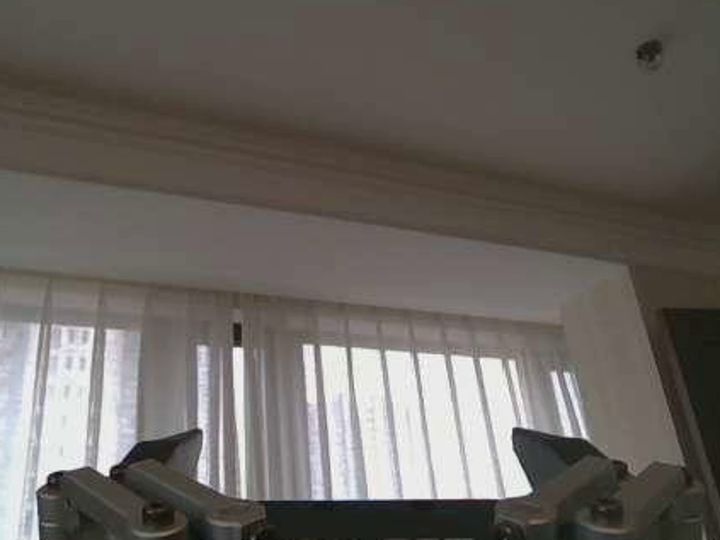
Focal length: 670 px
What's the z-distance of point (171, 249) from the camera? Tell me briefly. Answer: 2.30 m from the camera.
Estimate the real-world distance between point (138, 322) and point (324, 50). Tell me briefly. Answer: My estimate is 1.38 m.
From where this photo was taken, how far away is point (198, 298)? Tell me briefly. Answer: I'd say 2.79 m.
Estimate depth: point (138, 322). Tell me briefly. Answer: Approximately 2.63 m.
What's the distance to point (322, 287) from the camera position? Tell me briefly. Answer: Estimated at 2.71 m.
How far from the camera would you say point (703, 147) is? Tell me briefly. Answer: 2.43 m or so.
